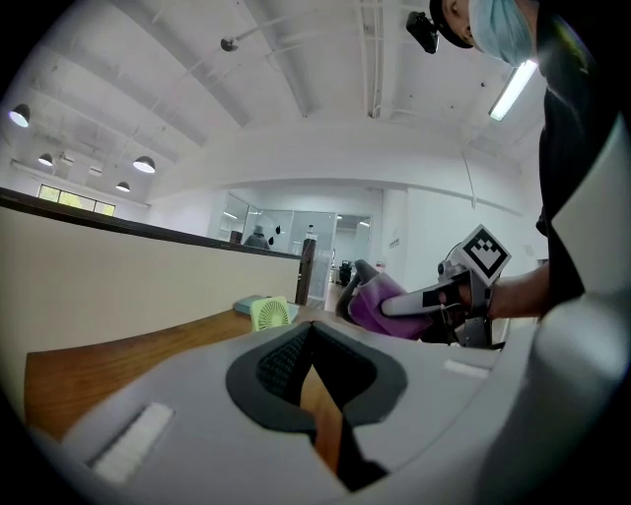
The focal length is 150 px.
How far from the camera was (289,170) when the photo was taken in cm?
215.6

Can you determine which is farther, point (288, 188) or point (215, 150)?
point (288, 188)

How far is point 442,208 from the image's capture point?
159.4 cm

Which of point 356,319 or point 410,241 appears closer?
point 356,319

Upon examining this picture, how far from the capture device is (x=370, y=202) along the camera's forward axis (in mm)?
3516

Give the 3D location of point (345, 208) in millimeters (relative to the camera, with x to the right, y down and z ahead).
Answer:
(833, -1088, 3668)

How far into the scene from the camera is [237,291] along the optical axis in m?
0.611

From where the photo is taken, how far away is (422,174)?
5.451 ft

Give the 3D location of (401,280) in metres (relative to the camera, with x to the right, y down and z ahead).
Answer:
(1.127, 0.374, 1.707)

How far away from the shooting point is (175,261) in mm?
337

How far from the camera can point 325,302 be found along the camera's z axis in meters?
3.661

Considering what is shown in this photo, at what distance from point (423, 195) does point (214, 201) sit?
157.15 inches

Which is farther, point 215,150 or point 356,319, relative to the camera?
point 215,150

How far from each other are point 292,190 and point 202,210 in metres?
2.336

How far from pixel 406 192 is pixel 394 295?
7.208 feet

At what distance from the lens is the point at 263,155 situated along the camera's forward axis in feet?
7.688

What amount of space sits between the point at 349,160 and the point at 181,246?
224.5 centimetres
